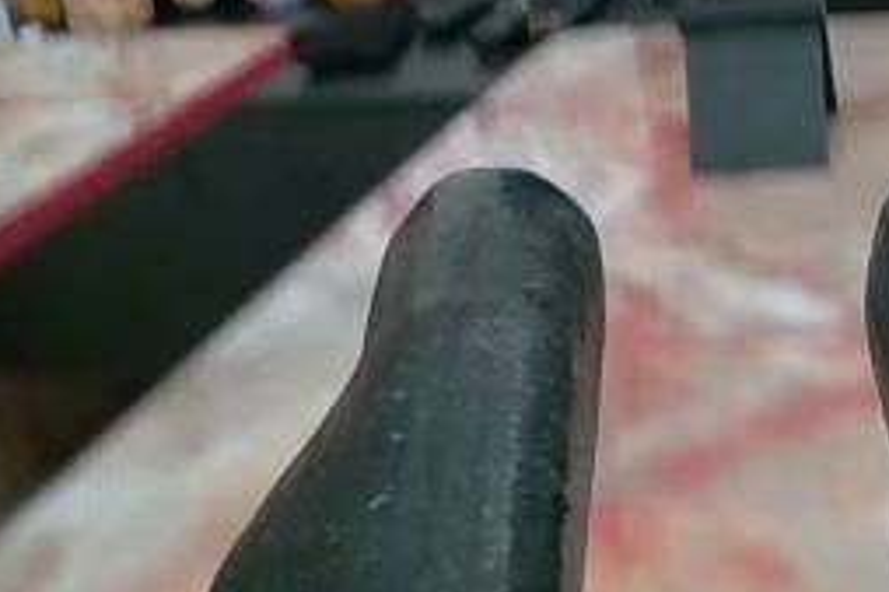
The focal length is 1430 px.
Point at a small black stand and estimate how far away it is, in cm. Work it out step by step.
Location: (757, 75)
Edge pixels: (687, 88), (830, 74)
Apparent size = √((830 − 687)² + (88 − 74)²) = 144 px
True size ≈ 6.6 cm
Depth = focal length × true size / apparent size = 1430 × 6.6 / 144 = 65.5 cm
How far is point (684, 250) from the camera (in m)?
0.59
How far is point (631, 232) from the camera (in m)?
0.61
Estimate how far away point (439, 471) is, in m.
0.07
